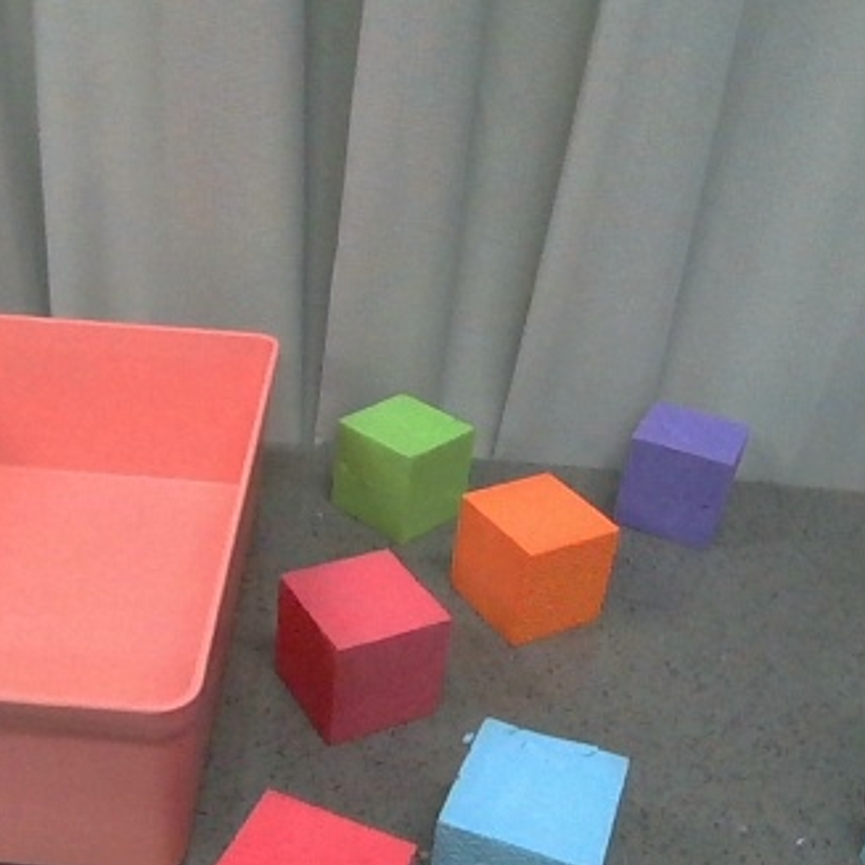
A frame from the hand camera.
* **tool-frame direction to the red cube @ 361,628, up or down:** down
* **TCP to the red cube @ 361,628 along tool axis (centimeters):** 31.3
